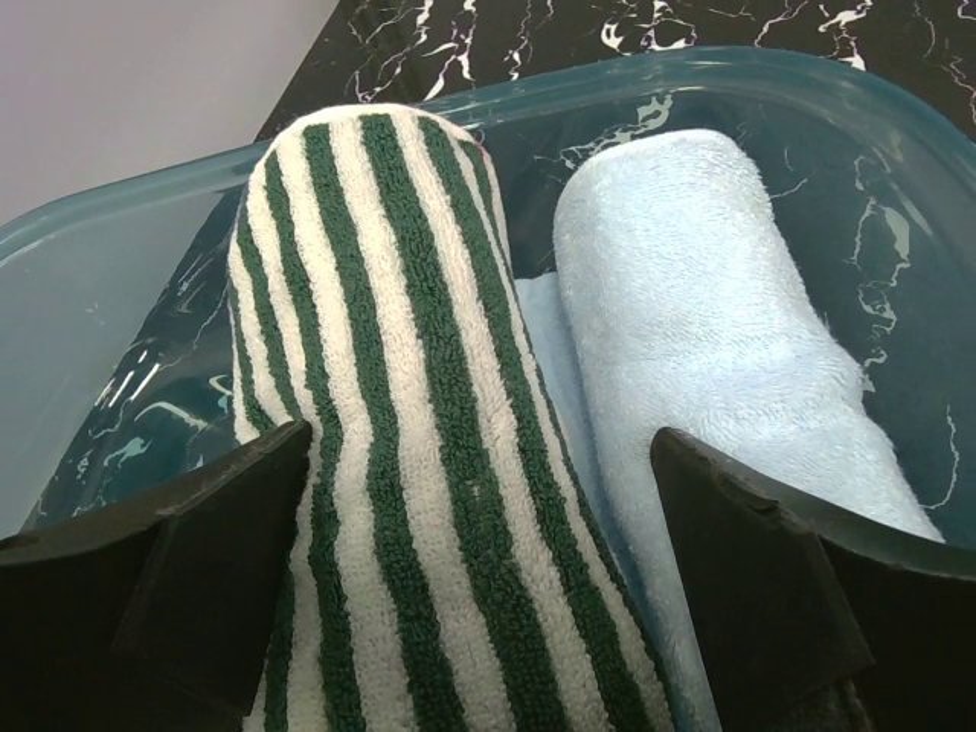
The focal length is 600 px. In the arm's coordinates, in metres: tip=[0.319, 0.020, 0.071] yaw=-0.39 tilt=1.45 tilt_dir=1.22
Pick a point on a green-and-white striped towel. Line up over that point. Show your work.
Green-and-white striped towel: at (397, 397)
Going straight down, the gripper lands at: (482, 448)
Offset right in the picture ≈ -0.013 m
Offset up in the picture ≈ 0.002 m
Picture right, in the arm's axes = (cos(yaw), sin(yaw)) = (cos(-0.39), sin(-0.39)) = (0.925, -0.380)
Picture up, in the arm's axes = (-sin(yaw), cos(yaw)) = (0.380, 0.925)
Move = offset right * picture right + offset up * picture up = -0.013 * (0.925, -0.380) + 0.002 * (0.380, 0.925) = (-0.011, 0.007) m
Goal = tip + move = (0.319, 0.020) + (-0.011, 0.007) = (0.308, 0.027) m
Distance to move = sqrt((-0.011)^2 + 0.007^2) = 0.013 m
Already lined up (within 0.02 m)? 0.013 < 0.02, so yes
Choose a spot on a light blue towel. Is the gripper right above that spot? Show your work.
Light blue towel: at (717, 351)
Going straight down, the gripper lands at: (482, 448)
Offset right in the picture ≈ 0.061 m
Offset up in the picture ≈ 0.022 m
Picture right, in the arm's axes = (cos(yaw), sin(yaw)) = (cos(-0.39), sin(-0.39)) = (0.925, -0.380)
Picture up, in the arm's axes = (-sin(yaw), cos(yaw)) = (0.380, 0.925)
Move = offset right * picture right + offset up * picture up = 0.061 * (0.925, -0.380) + 0.022 * (0.380, 0.925) = (0.065, -0.003) m
Goal = tip + move = (0.319, 0.020) + (0.065, -0.003) = (0.384, 0.017) m
Distance to move = sqrt(0.065^2 + (-0.003)^2) = 0.065 m
Lined up (within 0.02 m)? 0.065 >= 0.02, so no
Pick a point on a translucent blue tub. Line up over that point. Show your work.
Translucent blue tub: at (122, 260)
Going straight down, the gripper lands at: (482, 448)
Offset right in the picture ≈ -0.164 m
Offset up in the picture ≈ 0.111 m
Picture right, in the arm's axes = (cos(yaw), sin(yaw)) = (cos(-0.39), sin(-0.39)) = (0.925, -0.380)
Picture up, in the arm's axes = (-sin(yaw), cos(yaw)) = (0.380, 0.925)
Move = offset right * picture right + offset up * picture up = -0.164 * (0.925, -0.380) + 0.111 * (0.380, 0.925) = (-0.110, 0.165) m
Goal = tip + move = (0.319, 0.020) + (-0.110, 0.165) = (0.209, 0.185) m
Distance to move = sqrt((-0.110)^2 + 0.165^2) = 0.198 m
Already lined up (within 0.02 m)? 0.198 >= 0.02, so no
